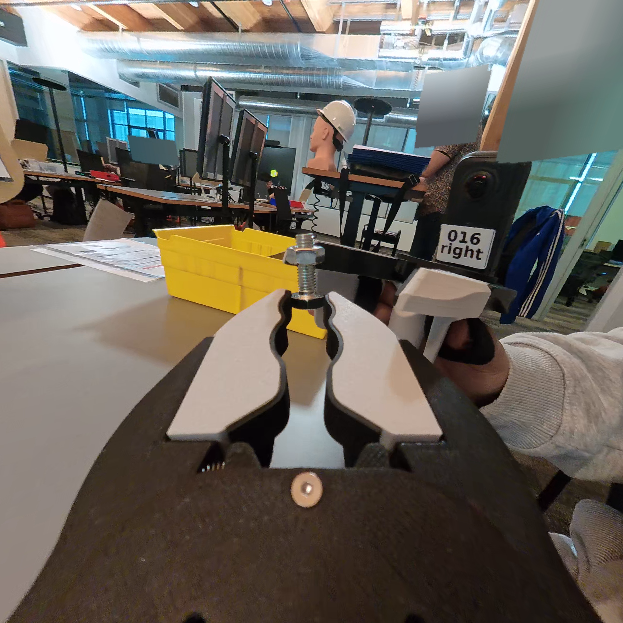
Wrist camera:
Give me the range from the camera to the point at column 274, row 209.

3.574 meters

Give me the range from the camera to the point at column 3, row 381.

0.220 meters

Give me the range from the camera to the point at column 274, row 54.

4.039 meters

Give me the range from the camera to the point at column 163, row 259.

0.395 meters

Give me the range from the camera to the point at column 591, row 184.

4.106 meters

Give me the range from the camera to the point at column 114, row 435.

0.064 meters

